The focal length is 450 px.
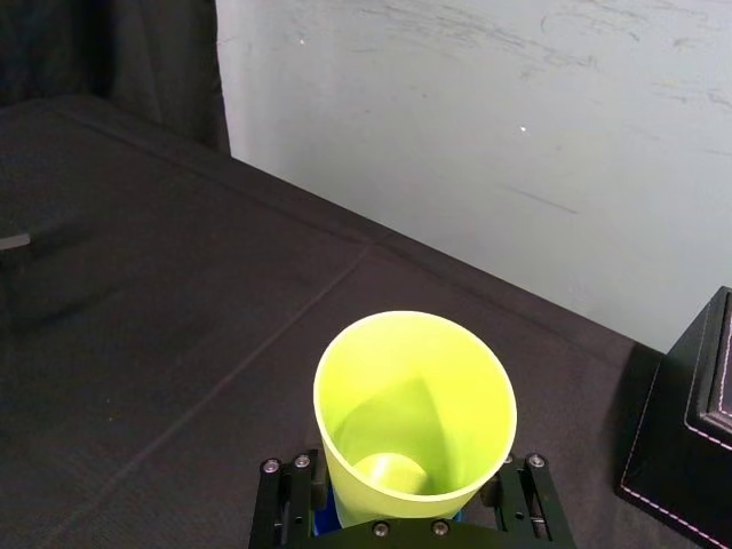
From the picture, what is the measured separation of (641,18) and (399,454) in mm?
535

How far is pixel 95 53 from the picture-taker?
0.696 m

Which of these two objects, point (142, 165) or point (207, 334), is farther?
point (142, 165)

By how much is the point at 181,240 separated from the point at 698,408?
432 millimetres

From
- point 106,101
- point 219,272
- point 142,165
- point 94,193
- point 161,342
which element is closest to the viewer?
point 161,342

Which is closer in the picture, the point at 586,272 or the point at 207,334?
the point at 207,334

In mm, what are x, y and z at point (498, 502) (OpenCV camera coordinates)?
(42, 73, 148)

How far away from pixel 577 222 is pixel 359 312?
400 mm

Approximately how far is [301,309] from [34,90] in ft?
1.951

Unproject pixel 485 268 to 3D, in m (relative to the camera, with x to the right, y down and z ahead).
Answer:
(0.195, -0.023, 0.765)

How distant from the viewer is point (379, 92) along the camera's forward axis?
715mm

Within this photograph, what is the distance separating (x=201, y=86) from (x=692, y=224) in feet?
2.451

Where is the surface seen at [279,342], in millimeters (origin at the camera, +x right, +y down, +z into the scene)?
(-73, 49, 362)

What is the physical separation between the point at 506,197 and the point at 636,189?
6.85 inches

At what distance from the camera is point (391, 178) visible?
788 millimetres

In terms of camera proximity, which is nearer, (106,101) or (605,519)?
(605,519)

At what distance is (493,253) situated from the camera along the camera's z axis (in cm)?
74.0

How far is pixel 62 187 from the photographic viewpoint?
50.4cm

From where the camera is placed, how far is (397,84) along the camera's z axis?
0.688 meters

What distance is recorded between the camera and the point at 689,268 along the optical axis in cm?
57.3

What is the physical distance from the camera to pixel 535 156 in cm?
61.9

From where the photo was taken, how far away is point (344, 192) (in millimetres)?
873

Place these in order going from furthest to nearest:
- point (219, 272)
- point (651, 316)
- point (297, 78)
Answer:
1. point (297, 78)
2. point (651, 316)
3. point (219, 272)
